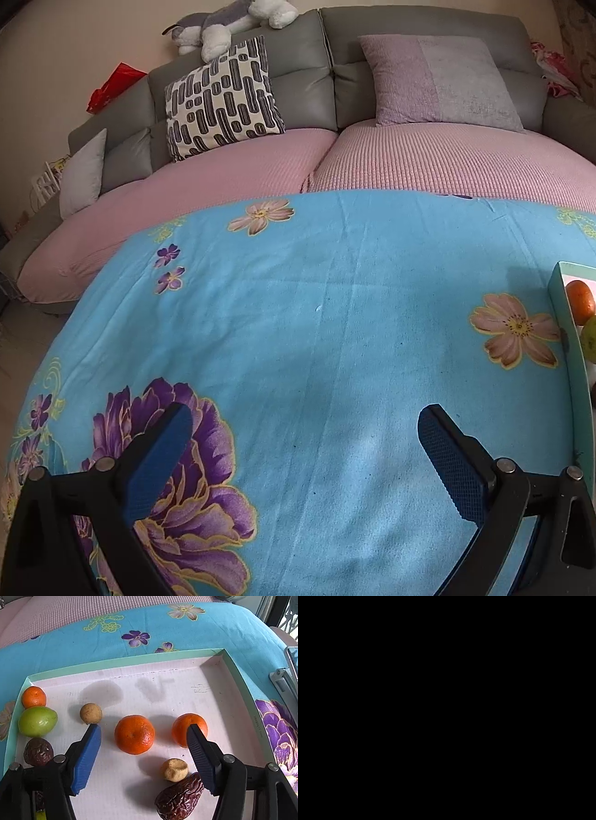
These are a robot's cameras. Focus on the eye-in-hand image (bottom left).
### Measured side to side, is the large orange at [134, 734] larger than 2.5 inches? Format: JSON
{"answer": false}

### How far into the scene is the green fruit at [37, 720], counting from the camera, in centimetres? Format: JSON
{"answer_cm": 15.7}

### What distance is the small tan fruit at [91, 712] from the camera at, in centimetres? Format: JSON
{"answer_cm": 17.4}

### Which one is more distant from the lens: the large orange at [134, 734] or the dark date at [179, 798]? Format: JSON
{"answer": "large orange"}

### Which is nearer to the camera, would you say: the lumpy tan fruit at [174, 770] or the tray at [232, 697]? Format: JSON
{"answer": "lumpy tan fruit"}

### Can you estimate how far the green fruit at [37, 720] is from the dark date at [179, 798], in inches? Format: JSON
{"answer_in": 6.6}

